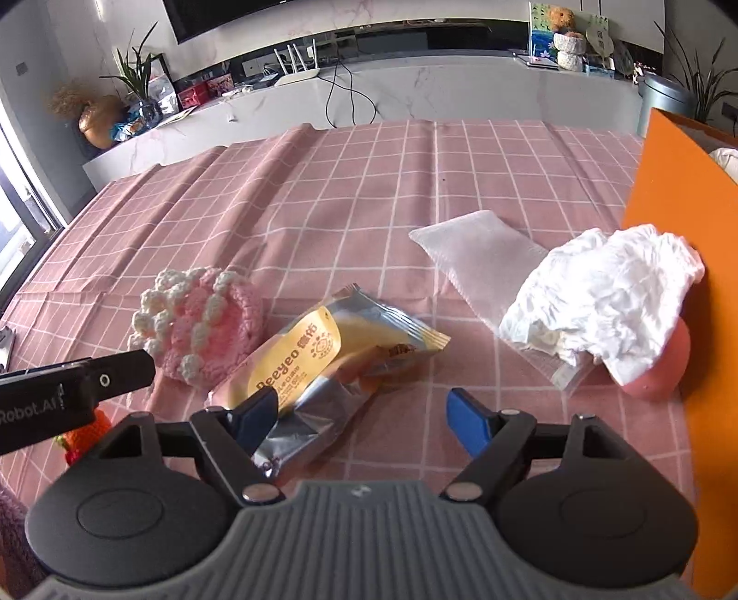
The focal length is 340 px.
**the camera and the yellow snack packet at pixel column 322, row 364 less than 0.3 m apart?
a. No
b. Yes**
b

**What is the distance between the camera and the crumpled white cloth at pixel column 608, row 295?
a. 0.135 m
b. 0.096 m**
a

